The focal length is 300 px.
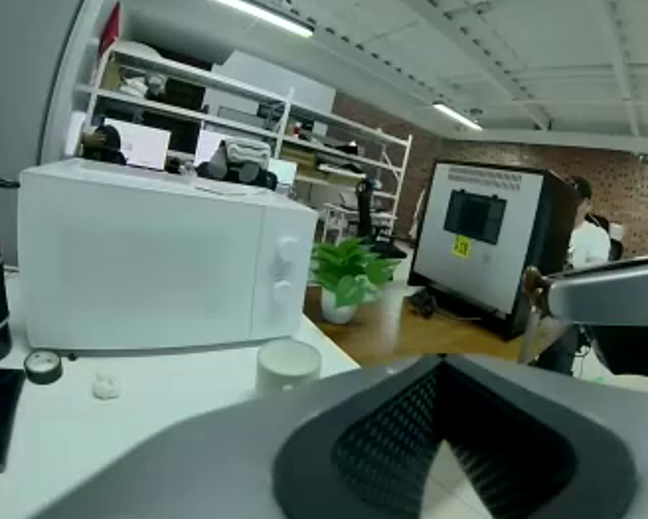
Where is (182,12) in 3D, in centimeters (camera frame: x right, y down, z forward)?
(-189.3, -273.5, 291.1)

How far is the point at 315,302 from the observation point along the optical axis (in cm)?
84.1

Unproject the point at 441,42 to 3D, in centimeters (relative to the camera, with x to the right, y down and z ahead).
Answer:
(119.5, -251.7, 270.1)

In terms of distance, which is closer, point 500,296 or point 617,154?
point 500,296

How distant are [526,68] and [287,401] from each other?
4093 millimetres

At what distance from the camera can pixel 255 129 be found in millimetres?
3354

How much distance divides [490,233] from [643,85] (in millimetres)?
3552

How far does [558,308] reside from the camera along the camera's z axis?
0.457ft

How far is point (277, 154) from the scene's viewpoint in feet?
10.87

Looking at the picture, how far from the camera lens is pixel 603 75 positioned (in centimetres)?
189.9

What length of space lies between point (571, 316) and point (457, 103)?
16.820ft

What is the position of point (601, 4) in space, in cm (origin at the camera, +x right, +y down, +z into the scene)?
(176.5, -178.2, 98.7)

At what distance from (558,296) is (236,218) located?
448mm

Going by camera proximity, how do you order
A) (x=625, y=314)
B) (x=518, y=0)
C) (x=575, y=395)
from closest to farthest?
(x=575, y=395), (x=625, y=314), (x=518, y=0)

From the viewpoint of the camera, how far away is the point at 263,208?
49.9 centimetres

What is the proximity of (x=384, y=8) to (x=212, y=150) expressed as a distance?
87.46 inches

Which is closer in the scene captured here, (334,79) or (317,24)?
(317,24)

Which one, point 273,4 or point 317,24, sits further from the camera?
point 317,24

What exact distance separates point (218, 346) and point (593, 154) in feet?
16.84

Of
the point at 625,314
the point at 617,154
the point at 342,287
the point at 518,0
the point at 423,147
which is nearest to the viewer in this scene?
the point at 625,314

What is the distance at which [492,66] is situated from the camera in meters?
2.68

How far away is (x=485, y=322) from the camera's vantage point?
796 mm

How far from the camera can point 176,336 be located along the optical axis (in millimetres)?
497
